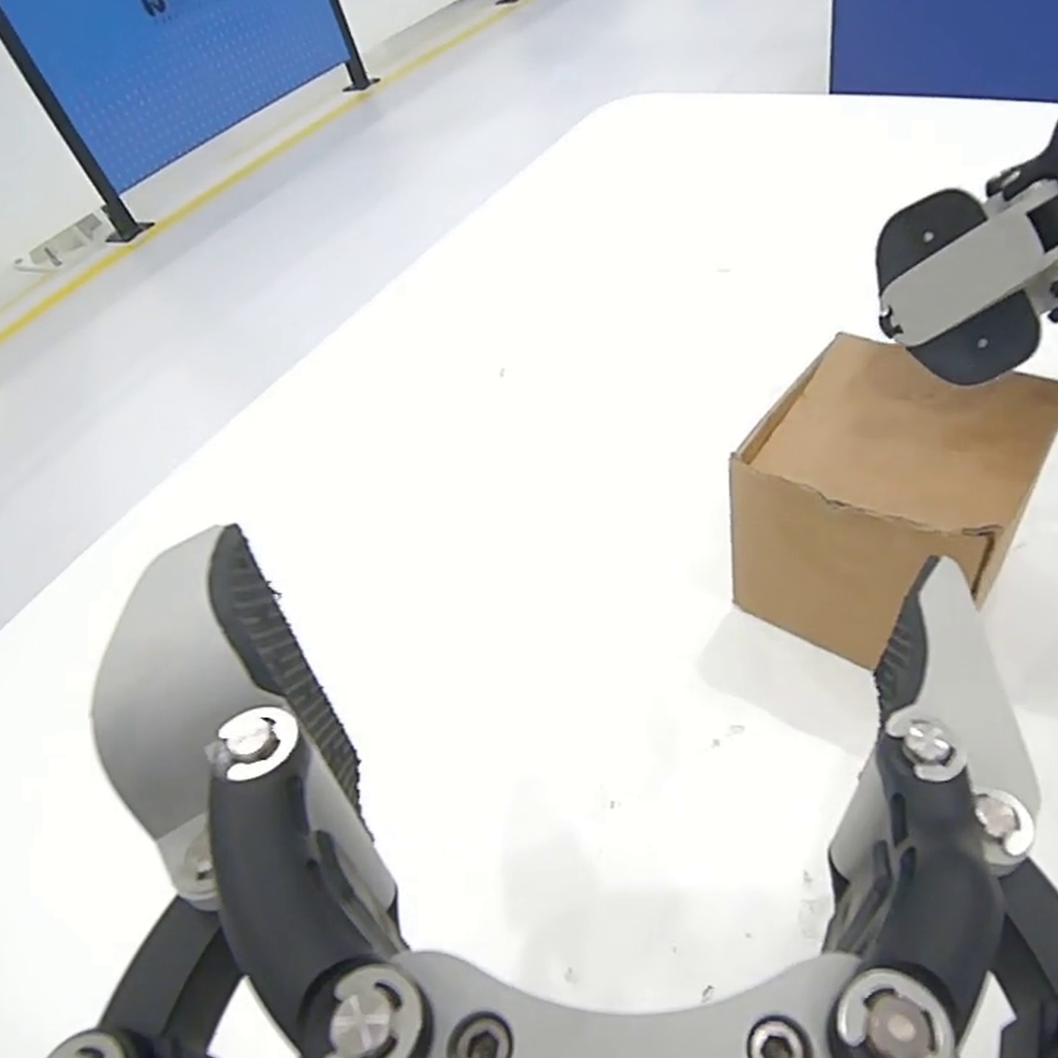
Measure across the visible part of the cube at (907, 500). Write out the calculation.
Actual size ~ 8.7 cm
Edge pixels: (749, 434), (1010, 544)
Size in the image = sqrt((1010 - 749)**2 + (544 - 434)**2) = 283 px
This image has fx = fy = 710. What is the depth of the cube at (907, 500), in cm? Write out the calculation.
Distance = focal length * actual size / size in the image = 710 * 8.7 / 283 = 21.8 cm
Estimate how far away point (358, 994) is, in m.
0.06
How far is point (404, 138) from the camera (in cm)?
257.6
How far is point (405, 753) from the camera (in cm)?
26.3
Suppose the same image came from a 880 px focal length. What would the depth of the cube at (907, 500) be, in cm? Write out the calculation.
Distance = focal length * actual size / size in the image = 880 * 8.7 / 283 = 27.1 cm
